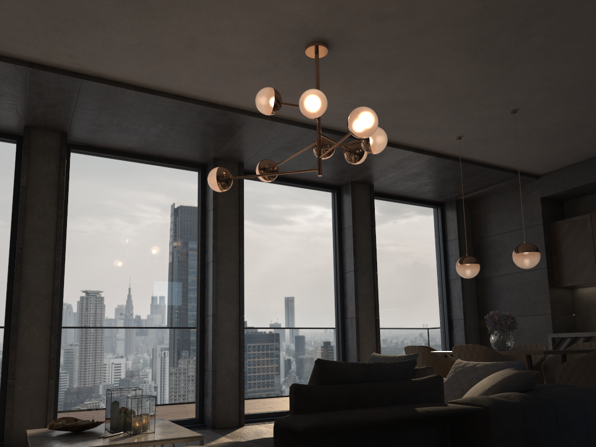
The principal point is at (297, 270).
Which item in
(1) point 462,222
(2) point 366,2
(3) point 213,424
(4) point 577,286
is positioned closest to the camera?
(2) point 366,2

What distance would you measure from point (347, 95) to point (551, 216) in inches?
152

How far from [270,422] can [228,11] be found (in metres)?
4.22

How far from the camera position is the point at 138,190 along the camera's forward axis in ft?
18.8

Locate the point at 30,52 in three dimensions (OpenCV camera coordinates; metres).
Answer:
(-2.00, -1.63, 3.85)

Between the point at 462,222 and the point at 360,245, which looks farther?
the point at 462,222

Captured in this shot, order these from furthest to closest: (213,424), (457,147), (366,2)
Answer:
(457,147) → (213,424) → (366,2)

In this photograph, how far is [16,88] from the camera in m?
4.27

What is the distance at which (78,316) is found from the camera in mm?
5233

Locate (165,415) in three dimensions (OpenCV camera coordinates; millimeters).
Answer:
(-1426, 1552, 5513)

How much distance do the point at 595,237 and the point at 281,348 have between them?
4.08 metres

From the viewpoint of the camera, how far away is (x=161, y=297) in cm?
567

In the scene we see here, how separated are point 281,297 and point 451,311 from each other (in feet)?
9.21

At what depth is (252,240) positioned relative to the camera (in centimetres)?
631

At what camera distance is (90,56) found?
12.8 feet

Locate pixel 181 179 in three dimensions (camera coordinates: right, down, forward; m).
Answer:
(-1.36, -1.06, 5.98)

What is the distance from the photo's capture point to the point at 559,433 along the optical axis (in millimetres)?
2309

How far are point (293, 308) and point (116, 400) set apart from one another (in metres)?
3.35

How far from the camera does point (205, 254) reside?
19.4 ft

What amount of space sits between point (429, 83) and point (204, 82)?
75.9 inches

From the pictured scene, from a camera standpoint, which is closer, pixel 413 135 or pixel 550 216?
pixel 413 135

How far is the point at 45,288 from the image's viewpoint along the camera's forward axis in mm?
4880

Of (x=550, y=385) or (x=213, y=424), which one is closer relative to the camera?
(x=550, y=385)
